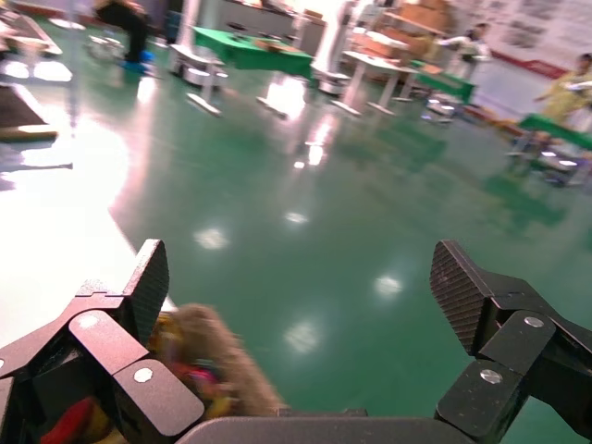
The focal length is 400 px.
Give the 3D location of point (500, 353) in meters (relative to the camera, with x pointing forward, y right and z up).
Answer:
(0.085, 0.042, -0.027)

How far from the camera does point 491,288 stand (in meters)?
0.115

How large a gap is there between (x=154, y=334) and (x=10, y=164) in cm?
131.2

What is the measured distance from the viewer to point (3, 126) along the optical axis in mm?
1292

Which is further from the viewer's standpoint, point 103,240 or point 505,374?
point 103,240

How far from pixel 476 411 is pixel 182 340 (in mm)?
371

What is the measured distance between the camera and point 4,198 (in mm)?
856

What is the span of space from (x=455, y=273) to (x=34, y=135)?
158.3cm

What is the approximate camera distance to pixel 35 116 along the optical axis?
1418 mm

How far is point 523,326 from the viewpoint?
9.5 centimetres

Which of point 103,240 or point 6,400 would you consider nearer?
point 6,400

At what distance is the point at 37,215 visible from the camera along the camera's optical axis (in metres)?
0.838

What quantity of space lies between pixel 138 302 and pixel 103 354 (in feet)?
0.100

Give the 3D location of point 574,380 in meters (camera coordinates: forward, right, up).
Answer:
(0.092, 0.062, -0.035)

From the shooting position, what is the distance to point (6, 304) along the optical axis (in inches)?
24.56

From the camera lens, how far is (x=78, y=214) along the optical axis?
883 mm

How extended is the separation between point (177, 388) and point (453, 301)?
0.091m

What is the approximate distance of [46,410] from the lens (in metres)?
0.086

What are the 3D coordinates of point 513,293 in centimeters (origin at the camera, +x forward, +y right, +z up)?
(11.3, 5.9, -2.0)

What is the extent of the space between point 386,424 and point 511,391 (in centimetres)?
2.7

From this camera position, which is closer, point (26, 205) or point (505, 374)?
point (505, 374)
